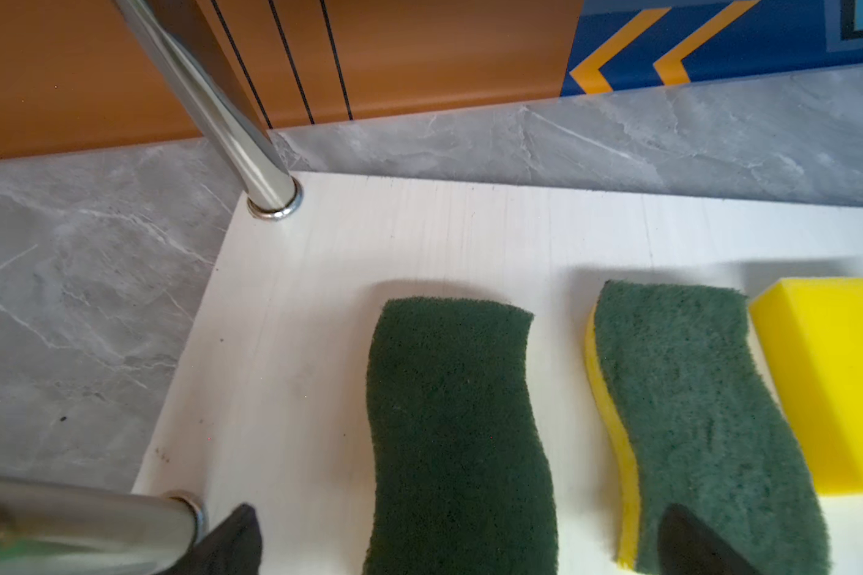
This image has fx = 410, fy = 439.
Q: In the direction the gripper is pointing, how far off is the corner post located at 35,506? (in cm)
A: 1.0 cm
Q: The corner post located at 35,506 - right of the hand or not?
a. No
b. Yes
A: a
